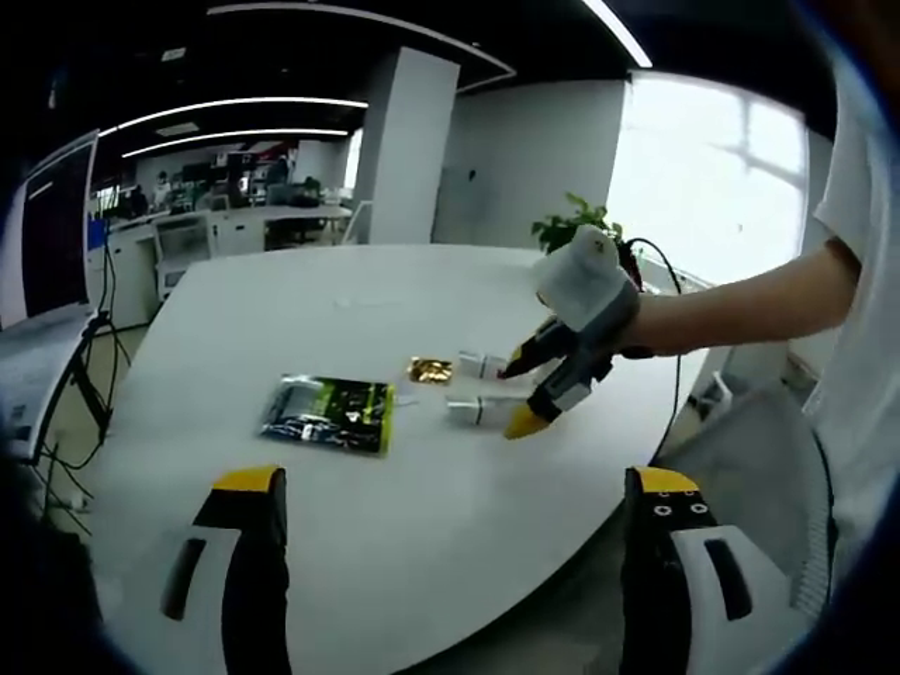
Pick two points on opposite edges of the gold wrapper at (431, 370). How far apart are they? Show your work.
True size ≈ 6.5 cm
Opposite edges: (408, 369), (451, 372)
Apparent size = √((451 − 408)² + (372 − 369)²) = 43 px
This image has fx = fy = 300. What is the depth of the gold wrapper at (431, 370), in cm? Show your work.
Distance = focal length × true size / apparent size = 300 × 6.5 / 43 = 45.3 cm
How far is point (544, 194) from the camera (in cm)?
266.5
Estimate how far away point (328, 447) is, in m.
0.28
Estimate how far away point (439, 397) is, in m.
0.39
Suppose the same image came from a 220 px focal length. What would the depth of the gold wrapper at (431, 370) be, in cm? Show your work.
Distance = focal length × true size / apparent size = 220 × 6.5 / 43 = 33.3 cm
